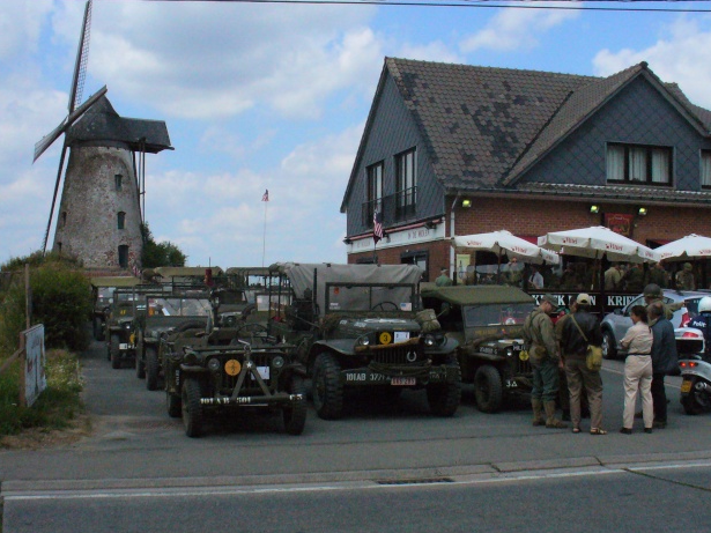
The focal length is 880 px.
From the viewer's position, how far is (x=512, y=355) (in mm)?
13582

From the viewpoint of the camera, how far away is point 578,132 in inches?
1153

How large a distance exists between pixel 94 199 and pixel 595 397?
155ft

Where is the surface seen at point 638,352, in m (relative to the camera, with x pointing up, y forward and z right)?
(-1.18, 12.01, 3.89)

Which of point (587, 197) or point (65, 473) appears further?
point (587, 197)

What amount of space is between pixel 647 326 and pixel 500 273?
1115 centimetres

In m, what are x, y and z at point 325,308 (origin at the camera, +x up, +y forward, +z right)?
(-0.70, 14.69, -0.50)

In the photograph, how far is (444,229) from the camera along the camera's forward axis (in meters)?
27.5

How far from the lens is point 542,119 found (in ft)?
103

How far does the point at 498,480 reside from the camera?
29.8ft

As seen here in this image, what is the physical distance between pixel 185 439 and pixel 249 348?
4.68ft

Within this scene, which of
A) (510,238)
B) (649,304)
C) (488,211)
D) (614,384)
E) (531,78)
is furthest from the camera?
(531,78)

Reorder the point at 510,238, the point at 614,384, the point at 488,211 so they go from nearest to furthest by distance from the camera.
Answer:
the point at 614,384 < the point at 510,238 < the point at 488,211

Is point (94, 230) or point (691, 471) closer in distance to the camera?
point (691, 471)

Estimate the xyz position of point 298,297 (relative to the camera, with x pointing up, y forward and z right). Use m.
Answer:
(-0.55, 15.44, -0.99)

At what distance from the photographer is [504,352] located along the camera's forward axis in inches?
536

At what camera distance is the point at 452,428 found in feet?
40.9

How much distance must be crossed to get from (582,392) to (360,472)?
467cm

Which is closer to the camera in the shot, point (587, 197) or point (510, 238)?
point (510, 238)

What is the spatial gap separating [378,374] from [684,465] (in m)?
4.63

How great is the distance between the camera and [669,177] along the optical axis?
30.8 meters

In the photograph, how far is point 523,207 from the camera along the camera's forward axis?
92.1 ft

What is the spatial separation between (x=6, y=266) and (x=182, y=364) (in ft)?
110
